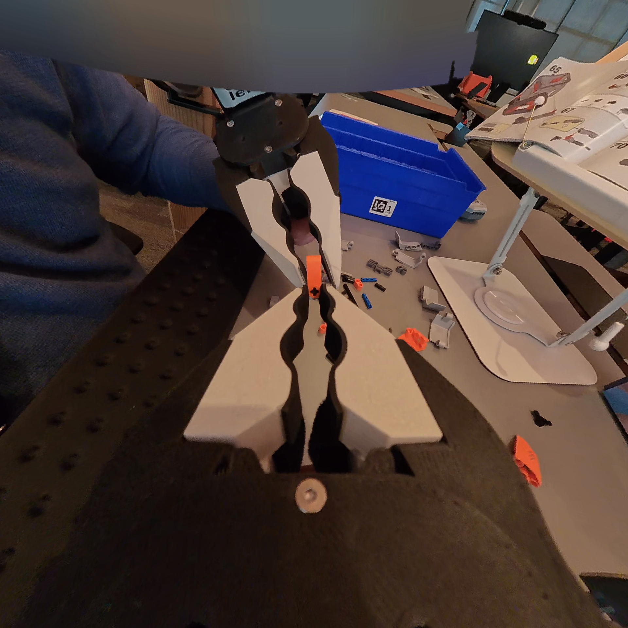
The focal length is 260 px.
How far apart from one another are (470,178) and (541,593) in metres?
0.55

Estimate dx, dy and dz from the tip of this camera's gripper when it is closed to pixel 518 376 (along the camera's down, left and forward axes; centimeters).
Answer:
(8.6, -23.4, 15.0)

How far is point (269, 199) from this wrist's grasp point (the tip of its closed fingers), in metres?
0.08

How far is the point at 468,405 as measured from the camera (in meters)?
0.07

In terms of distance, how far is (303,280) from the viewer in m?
0.17

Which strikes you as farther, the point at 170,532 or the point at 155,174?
the point at 155,174

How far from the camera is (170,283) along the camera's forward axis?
262mm

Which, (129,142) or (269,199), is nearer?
(269,199)

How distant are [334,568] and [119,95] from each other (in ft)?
1.39

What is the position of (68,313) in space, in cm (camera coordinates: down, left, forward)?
(0.0, 19.3, 20.7)

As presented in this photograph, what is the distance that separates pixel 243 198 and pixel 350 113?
131.2 cm

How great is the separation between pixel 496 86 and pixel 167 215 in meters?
6.25

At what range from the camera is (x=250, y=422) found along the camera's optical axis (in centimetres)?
6.7

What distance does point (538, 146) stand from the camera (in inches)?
11.13

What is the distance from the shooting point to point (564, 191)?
0.26 metres

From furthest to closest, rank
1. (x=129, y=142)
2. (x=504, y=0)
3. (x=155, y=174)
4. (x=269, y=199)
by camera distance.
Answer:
(x=504, y=0) > (x=155, y=174) > (x=129, y=142) > (x=269, y=199)

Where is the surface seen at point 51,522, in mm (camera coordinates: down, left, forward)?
(109, 137, 138)

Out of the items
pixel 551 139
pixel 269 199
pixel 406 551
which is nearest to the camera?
pixel 406 551

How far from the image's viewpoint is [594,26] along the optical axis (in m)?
4.83

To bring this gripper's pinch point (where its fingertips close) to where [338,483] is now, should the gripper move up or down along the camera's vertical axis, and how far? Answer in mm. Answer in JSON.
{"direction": "down", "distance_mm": 48}

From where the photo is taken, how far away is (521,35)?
448.0cm

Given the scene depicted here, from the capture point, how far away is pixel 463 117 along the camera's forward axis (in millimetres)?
4313

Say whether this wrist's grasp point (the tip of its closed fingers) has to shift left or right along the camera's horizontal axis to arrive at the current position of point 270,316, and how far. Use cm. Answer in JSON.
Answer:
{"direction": "left", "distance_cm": 1.8}

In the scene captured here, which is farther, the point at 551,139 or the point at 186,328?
the point at 551,139

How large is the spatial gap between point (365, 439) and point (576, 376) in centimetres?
40.2

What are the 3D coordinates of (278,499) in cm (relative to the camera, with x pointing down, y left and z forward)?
(3.4, 0.7, 4.9)

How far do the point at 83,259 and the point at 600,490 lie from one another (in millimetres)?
497
